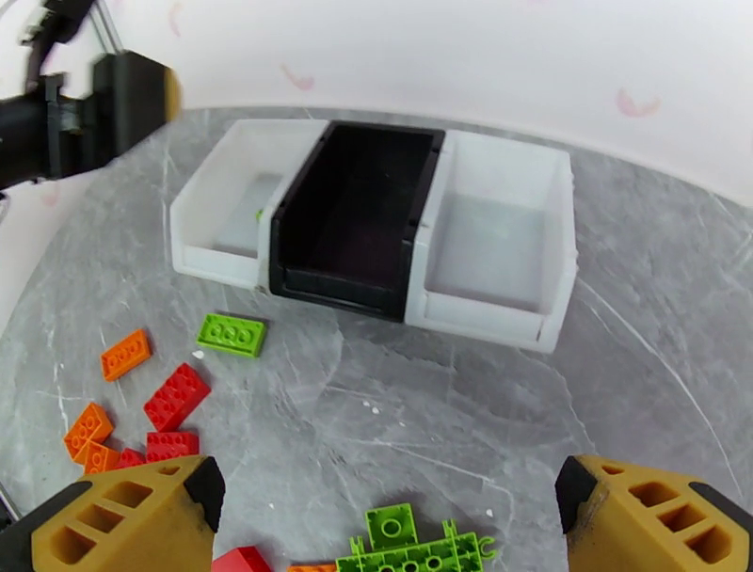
What's the along-axis gap between the gripper tips and the flat green plate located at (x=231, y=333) (inches)? 8.9 inches forward.
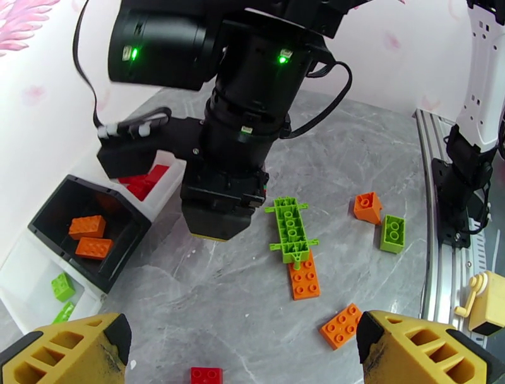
What's the along-axis gap between the gripper tips and the green brick (inches)? 7.9 inches forward.
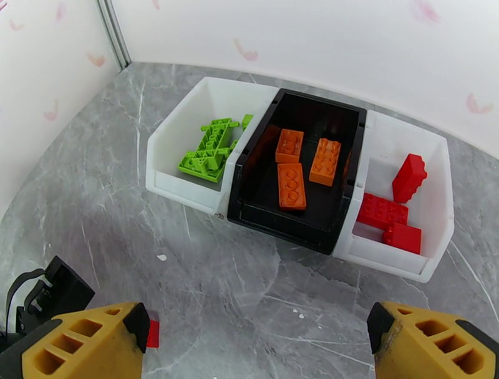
What's the along-axis gap between the gripper tips and the white bin located at (x=181, y=181) (inches)? 8.5 inches forward.
